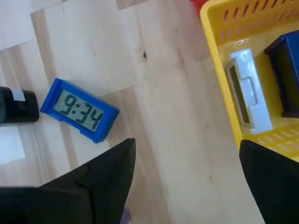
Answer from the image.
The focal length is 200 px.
Operator: Distance, please: fingertips to the blue clock seen at 79,118. Report lengths in inches. Write numbers in words.
Robot: Five inches.
